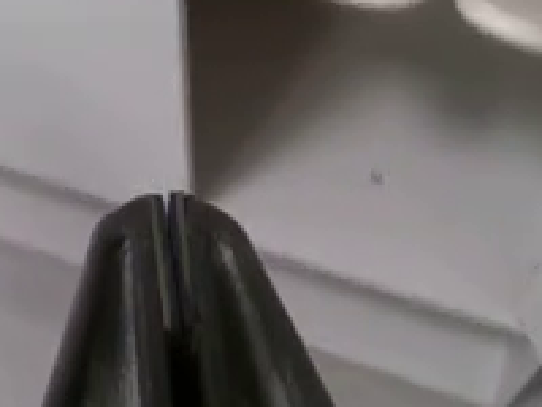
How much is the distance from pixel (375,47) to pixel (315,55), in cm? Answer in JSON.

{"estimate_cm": 5.1}

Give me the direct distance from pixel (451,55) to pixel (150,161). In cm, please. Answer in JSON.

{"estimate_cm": 29.5}

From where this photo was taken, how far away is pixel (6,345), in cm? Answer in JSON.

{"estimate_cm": 83.7}

